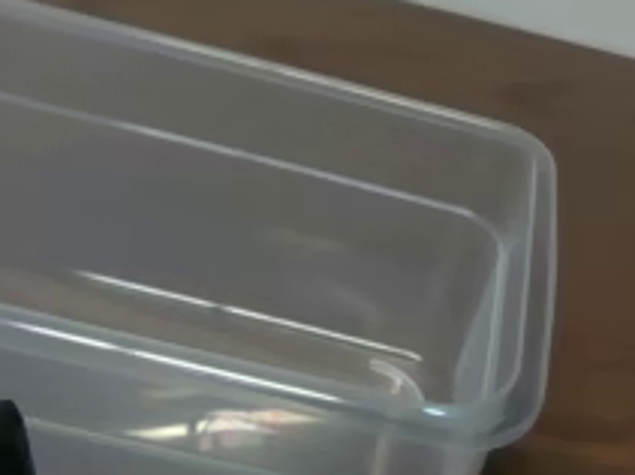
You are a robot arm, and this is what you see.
Operator: Determine whether point x=28, y=70 is positioned at a distance of less than 200 millimeters from the camera.
Robot: No.
Operator: Between point x=603, y=452 and point x=537, y=28, what's closest to the camera? Reply in plain English.
Robot: Point x=603, y=452, it seems.
Operator: Estimate depth: point x=591, y=353. Reply in plain English.
Robot: Around 373 millimeters.
Operator: Which is the far one, point x=558, y=392 or point x=218, y=25? Reply in plain English.
Robot: Probably point x=218, y=25.
Operator: Work out how far point x=510, y=1 is from the camera's viewpoint. Reply in plain English.
Robot: Roughly 584 millimeters from the viewpoint.
Operator: how far point x=28, y=70 from point x=537, y=28
Reply in plain English.
Robot: They're about 357 millimeters apart.
Operator: How far from point x=510, y=1 is point x=603, y=452? Reply in plain English.
Robot: I'd say 333 millimeters.
Operator: Estimate the distance that separates point x=218, y=25 and point x=558, y=392. Reply in plain English.
Robot: Around 290 millimeters, point to point.
